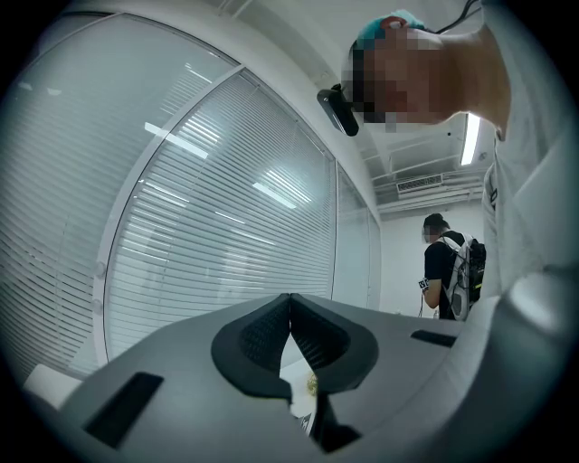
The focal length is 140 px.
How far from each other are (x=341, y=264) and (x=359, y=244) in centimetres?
54.4

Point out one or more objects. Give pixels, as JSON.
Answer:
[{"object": "backpack", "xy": [461, 282]}]

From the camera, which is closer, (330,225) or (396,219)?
(330,225)

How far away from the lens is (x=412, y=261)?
2.067 meters

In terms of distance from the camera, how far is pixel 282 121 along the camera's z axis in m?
0.737

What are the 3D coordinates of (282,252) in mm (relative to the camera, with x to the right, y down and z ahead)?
(-35, 103, 623)

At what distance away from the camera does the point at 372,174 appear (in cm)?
249.6

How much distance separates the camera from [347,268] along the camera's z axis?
109.0 cm

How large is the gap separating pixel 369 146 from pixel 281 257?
256.2 centimetres

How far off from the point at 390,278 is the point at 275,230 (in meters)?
2.740

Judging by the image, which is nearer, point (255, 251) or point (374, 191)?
point (255, 251)

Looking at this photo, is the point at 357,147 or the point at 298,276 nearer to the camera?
the point at 298,276

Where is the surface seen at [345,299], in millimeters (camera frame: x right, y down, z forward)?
(452, 571, 1010)

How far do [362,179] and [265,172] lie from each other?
1.837 metres

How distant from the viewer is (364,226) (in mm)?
1616

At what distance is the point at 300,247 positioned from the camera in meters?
0.717

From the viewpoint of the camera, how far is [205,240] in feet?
1.300

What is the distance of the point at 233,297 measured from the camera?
443mm
